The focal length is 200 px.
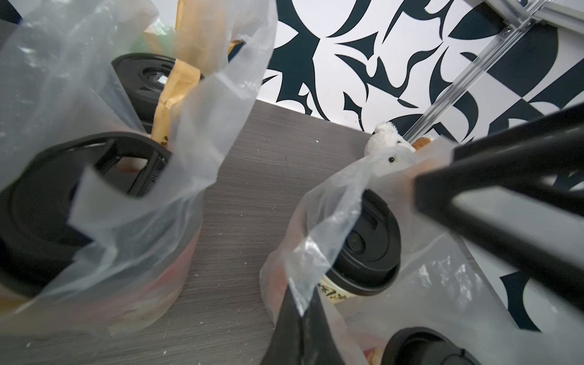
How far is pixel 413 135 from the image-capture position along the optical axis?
79.6 centimetres

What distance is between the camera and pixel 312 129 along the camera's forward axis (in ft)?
1.93

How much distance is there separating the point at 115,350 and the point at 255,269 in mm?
151

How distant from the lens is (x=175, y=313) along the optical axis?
226 millimetres

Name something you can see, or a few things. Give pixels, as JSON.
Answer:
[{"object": "black lid", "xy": [366, 249]}, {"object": "plastic carrier bag", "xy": [442, 284]}]

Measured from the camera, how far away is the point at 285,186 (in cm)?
40.8

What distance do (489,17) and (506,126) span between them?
27.6 centimetres

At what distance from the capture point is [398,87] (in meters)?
0.66

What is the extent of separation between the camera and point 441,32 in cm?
55.4

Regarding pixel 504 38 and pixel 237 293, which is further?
pixel 504 38

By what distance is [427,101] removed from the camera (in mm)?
716

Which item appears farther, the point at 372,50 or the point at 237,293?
the point at 372,50

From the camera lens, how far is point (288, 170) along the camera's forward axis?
0.44m

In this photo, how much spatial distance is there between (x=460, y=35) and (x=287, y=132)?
1.800 ft

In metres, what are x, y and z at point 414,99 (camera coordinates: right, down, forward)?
(0.400, -0.243, 0.701)

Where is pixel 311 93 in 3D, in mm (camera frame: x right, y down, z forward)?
(43, -229, 606)

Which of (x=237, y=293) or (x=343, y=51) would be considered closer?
(x=237, y=293)

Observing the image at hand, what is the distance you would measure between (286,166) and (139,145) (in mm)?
340
